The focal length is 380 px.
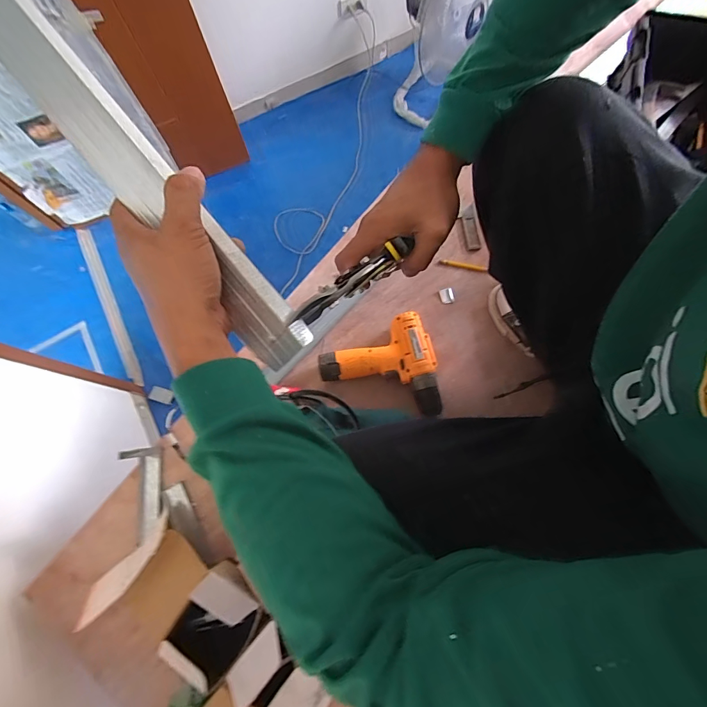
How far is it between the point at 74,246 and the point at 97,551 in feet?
4.67

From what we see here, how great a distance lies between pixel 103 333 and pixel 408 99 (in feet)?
5.16

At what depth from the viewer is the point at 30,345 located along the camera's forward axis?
139.9cm

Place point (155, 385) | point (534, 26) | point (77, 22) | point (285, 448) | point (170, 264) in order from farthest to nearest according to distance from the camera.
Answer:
point (155, 385) → point (77, 22) → point (534, 26) → point (170, 264) → point (285, 448)

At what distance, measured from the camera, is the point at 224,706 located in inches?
18.90

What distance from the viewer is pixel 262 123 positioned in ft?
5.31

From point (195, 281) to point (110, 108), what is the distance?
15.9 centimetres

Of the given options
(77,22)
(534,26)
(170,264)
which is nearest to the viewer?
(170,264)

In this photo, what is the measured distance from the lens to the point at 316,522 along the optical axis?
0.22 m

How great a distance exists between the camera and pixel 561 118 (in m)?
0.34

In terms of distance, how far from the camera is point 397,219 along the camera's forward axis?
369mm

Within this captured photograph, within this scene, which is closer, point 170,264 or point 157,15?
point 170,264

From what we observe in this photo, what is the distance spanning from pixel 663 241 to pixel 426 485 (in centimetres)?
25.0

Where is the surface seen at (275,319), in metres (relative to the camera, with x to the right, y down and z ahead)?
(-0.066, -0.028, 0.316)

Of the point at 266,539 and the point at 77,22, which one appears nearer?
the point at 266,539

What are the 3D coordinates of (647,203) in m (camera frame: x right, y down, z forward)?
(0.271, -0.138, 0.347)

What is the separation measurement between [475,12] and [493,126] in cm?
141.2

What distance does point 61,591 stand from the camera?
616 mm

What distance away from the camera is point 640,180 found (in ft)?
1.11

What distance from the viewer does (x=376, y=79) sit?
1652 mm

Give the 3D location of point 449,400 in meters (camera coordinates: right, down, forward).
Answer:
(0.171, 0.084, 0.670)

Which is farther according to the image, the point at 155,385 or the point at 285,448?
the point at 155,385

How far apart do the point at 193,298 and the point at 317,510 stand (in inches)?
6.81
